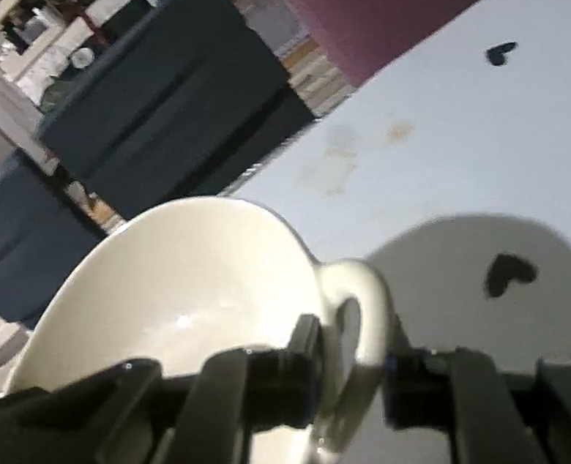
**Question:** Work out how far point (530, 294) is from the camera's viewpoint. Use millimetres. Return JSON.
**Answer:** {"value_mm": 229}

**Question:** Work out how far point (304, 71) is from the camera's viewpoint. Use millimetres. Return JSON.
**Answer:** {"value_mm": 1788}

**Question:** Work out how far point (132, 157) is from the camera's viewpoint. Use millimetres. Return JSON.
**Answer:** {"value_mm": 836}

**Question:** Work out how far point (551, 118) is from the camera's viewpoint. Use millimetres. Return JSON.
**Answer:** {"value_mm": 281}

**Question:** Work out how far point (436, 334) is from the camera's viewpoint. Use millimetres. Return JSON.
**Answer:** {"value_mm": 249}

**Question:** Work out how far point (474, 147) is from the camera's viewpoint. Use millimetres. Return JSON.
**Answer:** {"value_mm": 308}

